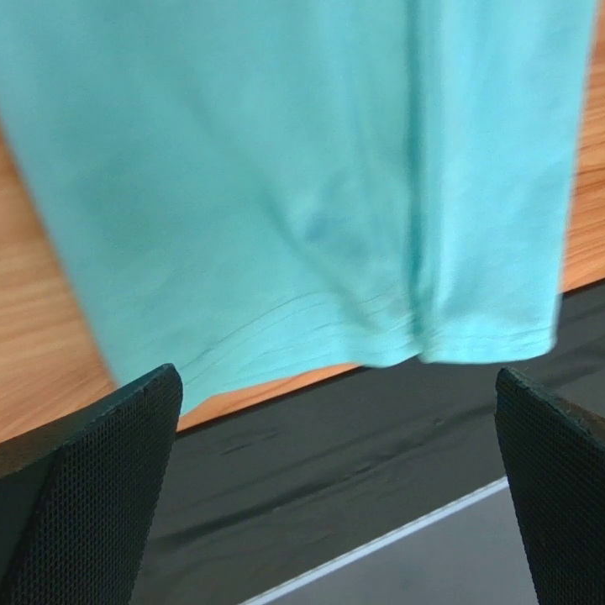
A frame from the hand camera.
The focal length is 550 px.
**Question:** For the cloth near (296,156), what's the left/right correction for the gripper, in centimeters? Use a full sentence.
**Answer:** The side offset from the fingertips to the cloth near (296,156) works out to 1.7 cm to the left.

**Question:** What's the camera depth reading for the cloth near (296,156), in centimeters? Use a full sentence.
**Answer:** Looking through the camera, the cloth near (296,156) is about 20.9 cm away.

